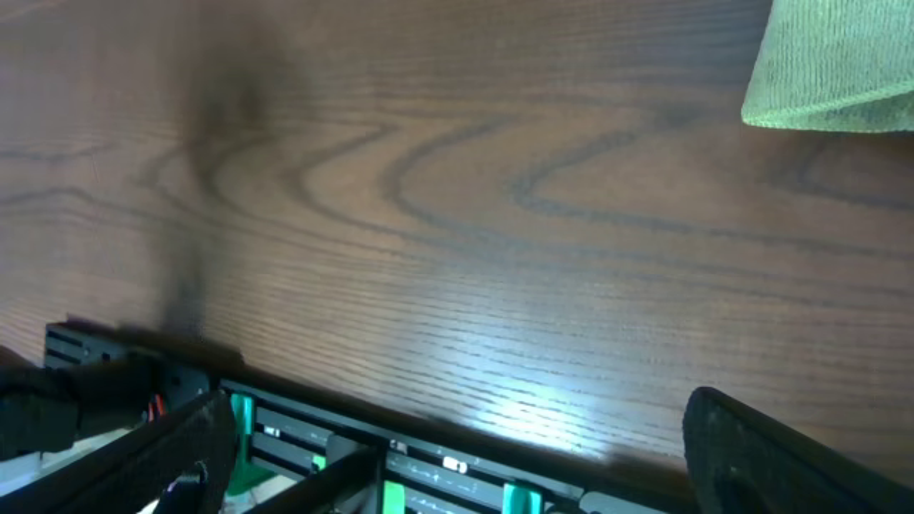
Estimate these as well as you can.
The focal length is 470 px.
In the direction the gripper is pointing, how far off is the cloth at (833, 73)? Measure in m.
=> ~0.135m
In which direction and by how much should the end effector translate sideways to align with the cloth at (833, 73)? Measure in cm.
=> right 15.8cm
